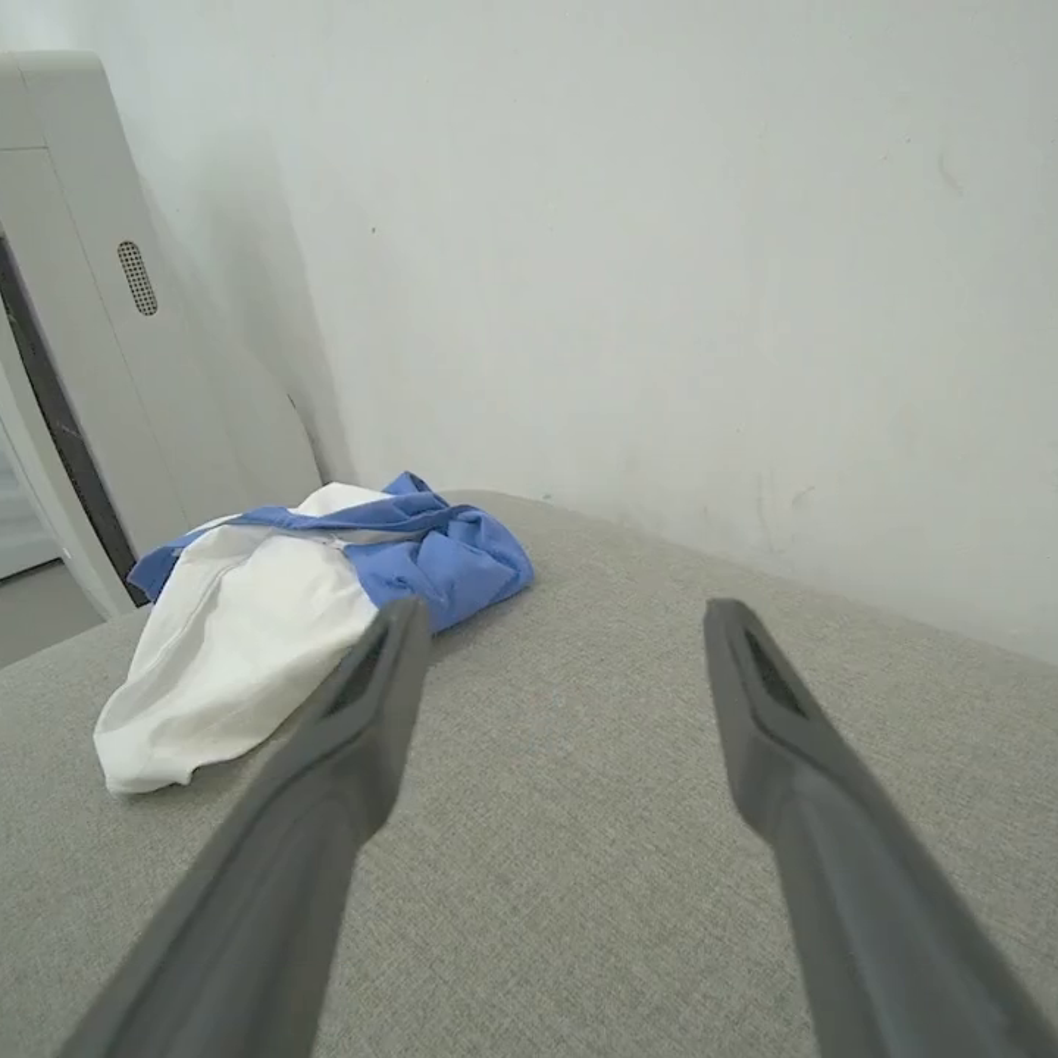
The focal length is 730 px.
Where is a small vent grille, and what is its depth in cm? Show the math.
Pixel: (128, 247)
Endpoints: (125, 242), (149, 314)
Size in the image = sqrt((149 - 125)^2 + (314 - 242)^2) = 76 px
Physical size ≈ 8.5 cm
Depth = focal length * physical size / size in the image = 730 * 8.5 / 76 = 81.6 cm
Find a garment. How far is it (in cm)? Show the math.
Pixel: (272, 582)
Endpoints: (101, 710), (449, 504)
Size in the image = sqrt((449 - 101)^2 + (710 - 504)^2) = 404 px
Physical size ≈ 21.1 cm
Depth = focal length * physical size / size in the image = 730 * 21.1 / 404 = 38.1 cm
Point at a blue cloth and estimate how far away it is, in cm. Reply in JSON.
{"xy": [454, 560], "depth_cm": 40.2}
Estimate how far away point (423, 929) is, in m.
0.237
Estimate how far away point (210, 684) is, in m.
0.352
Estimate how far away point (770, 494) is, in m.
0.603
